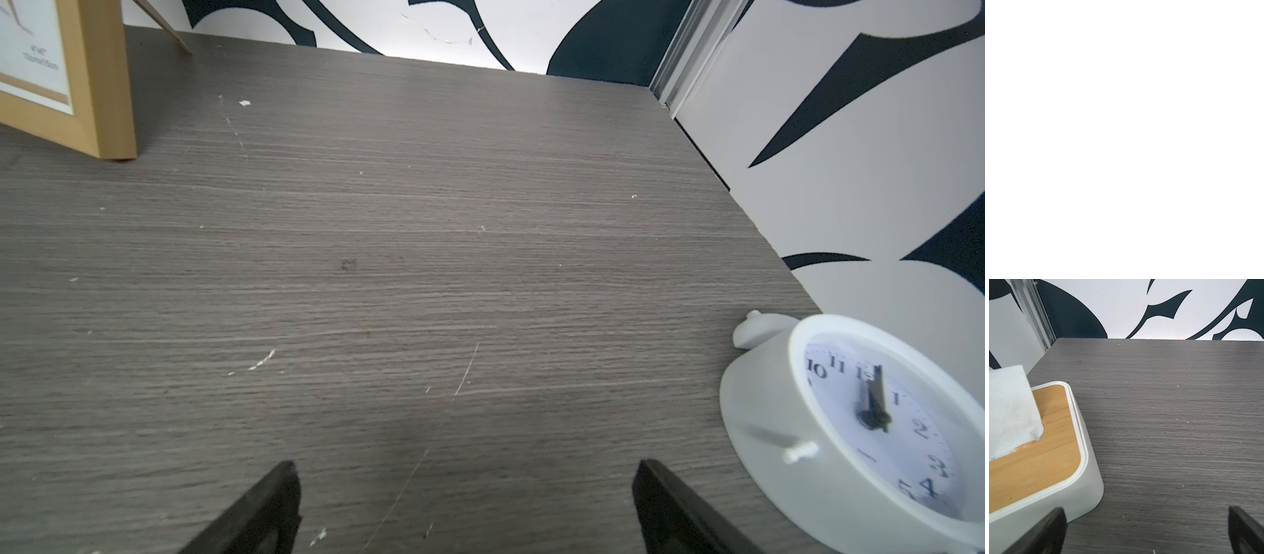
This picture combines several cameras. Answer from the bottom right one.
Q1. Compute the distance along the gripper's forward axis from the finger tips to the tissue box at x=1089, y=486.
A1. 0.038 meters

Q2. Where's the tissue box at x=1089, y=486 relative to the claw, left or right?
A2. left

